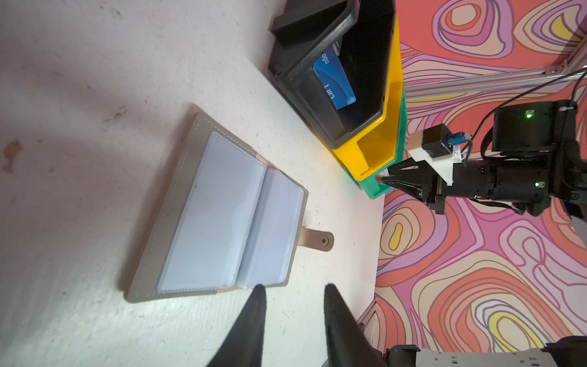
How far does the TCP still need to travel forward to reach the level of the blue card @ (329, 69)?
14.7cm

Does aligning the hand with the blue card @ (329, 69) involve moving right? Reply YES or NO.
YES

